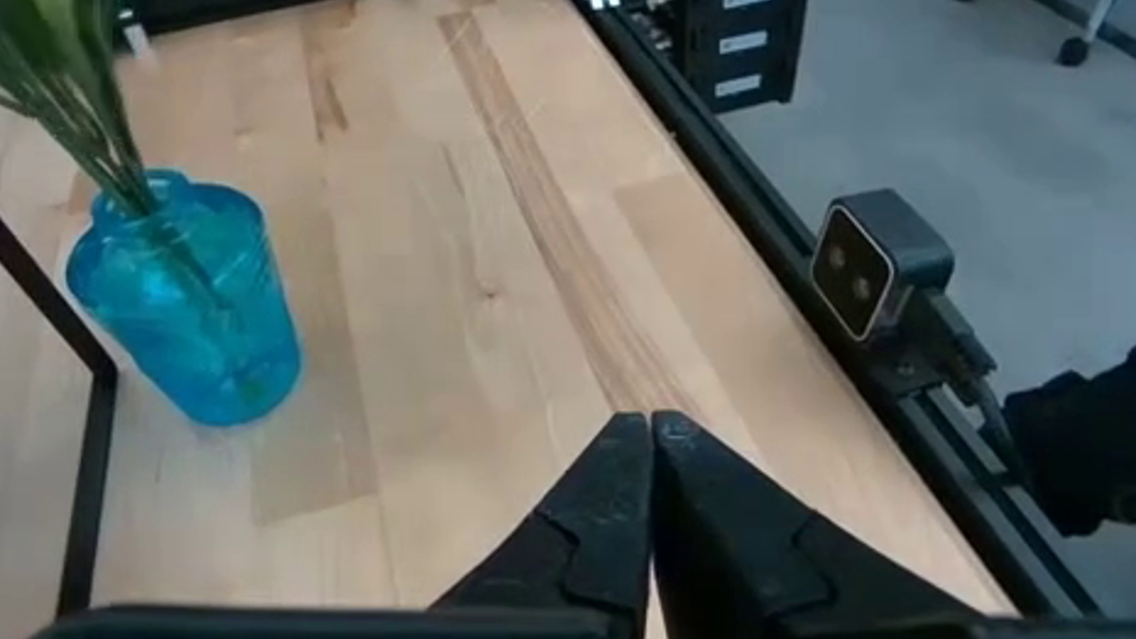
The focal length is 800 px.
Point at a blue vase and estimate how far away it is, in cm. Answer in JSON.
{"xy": [170, 270], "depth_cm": 27.2}
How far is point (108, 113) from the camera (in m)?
0.230
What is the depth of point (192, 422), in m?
0.332
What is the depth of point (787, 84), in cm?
77.4
